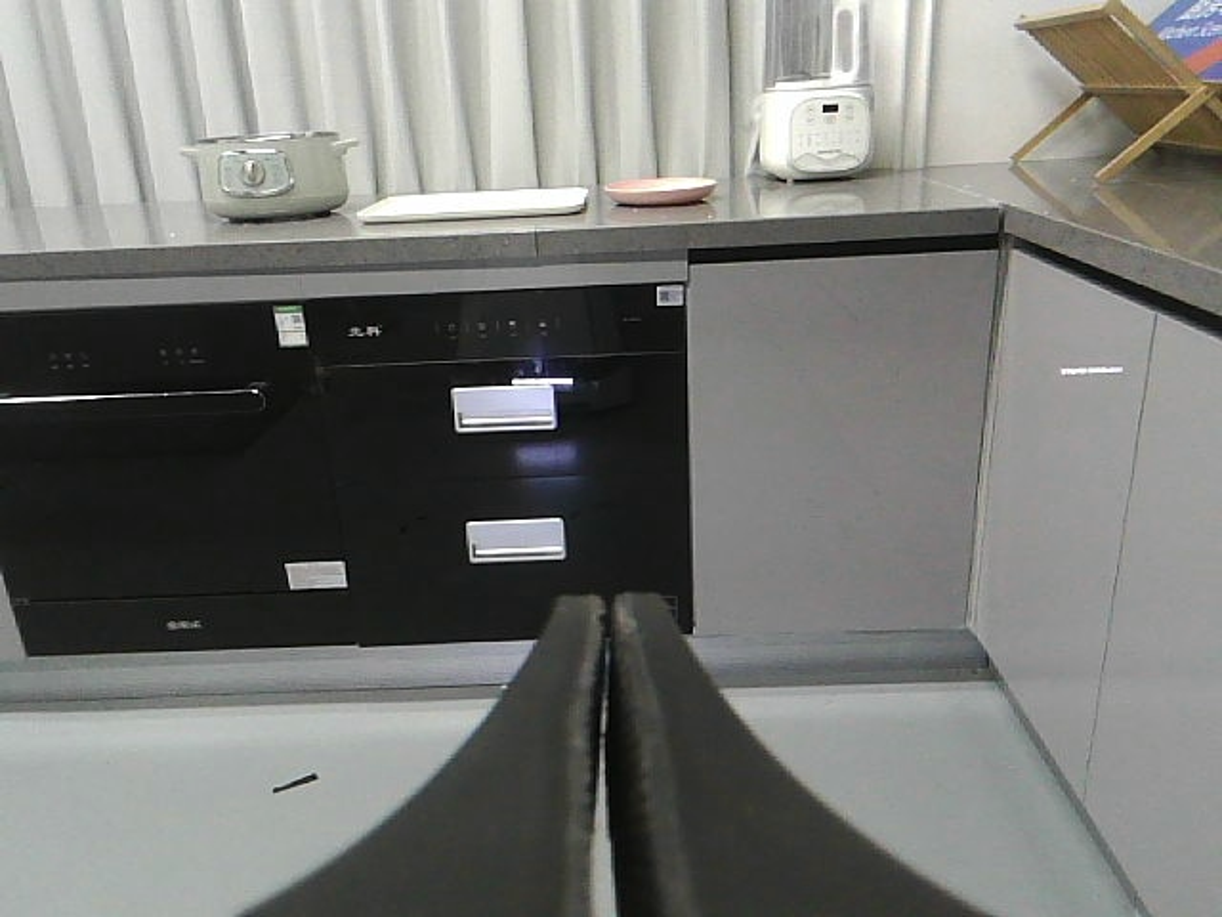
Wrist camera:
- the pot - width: 0.14 m
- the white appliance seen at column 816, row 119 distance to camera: 1.75 m
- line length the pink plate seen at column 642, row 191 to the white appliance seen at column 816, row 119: 0.41 m
